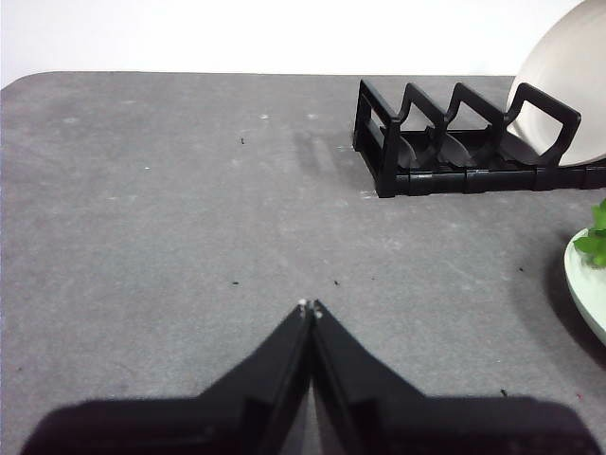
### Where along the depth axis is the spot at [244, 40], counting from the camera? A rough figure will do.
approx. 0.69 m

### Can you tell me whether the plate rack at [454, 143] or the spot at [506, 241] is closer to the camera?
the spot at [506, 241]

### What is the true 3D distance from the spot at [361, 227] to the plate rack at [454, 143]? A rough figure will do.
approx. 0.17 m

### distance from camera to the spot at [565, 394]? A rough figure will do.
approx. 0.24 m

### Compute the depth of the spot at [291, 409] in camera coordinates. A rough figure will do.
approx. 0.09 m

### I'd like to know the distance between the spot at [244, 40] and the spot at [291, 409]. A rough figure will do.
approx. 0.70 m

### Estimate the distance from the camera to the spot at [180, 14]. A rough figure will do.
approx. 0.66 m

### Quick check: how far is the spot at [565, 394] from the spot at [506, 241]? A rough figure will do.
approx. 0.15 m

